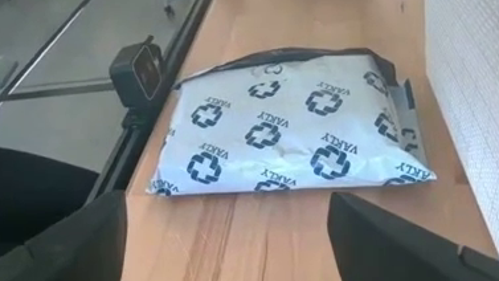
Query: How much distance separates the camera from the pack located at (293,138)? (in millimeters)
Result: 283 mm.
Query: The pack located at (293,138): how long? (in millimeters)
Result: 184 mm.
